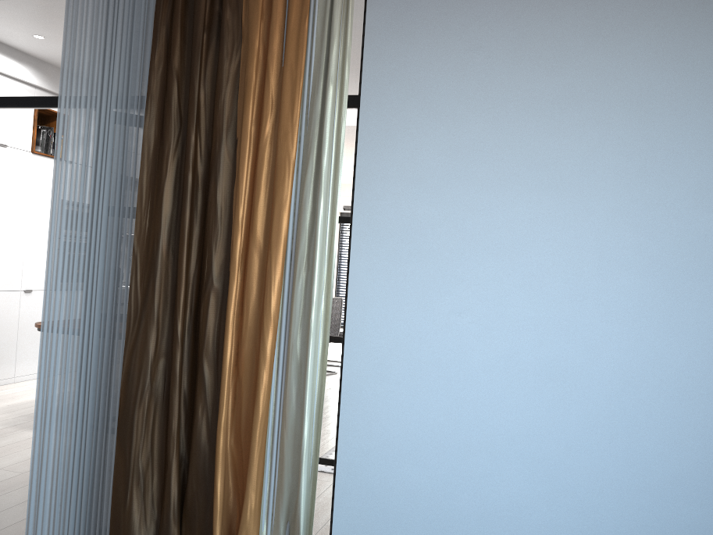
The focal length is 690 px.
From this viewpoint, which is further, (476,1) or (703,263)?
(476,1)

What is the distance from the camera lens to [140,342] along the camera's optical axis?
2.75 metres

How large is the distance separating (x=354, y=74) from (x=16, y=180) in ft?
17.4

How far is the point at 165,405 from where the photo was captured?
110 inches

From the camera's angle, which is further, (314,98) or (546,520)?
(314,98)

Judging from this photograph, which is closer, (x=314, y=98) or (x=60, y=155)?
(x=314, y=98)

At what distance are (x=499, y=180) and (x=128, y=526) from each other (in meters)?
1.95

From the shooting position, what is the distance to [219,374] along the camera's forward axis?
2767mm

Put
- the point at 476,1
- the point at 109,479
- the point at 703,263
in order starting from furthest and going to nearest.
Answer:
the point at 109,479 > the point at 476,1 > the point at 703,263

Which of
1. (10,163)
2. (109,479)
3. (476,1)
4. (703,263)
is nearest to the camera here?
(703,263)

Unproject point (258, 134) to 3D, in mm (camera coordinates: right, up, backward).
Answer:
(-394, 532, -2768)

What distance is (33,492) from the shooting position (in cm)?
304

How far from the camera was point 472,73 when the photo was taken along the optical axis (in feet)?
8.58

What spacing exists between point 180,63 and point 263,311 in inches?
42.0

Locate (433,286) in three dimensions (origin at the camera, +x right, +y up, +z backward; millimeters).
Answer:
(295, -71, -2641)

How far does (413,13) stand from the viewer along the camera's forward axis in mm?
2682

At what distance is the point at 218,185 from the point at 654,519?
6.65 feet

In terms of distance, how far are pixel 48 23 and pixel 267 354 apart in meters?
2.07

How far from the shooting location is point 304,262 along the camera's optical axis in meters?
2.69

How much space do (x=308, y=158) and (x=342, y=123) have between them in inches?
7.5

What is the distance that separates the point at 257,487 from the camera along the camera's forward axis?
265 centimetres

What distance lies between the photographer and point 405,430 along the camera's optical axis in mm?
2659

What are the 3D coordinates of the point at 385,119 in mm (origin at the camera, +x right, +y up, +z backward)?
(113, 581, -2704)
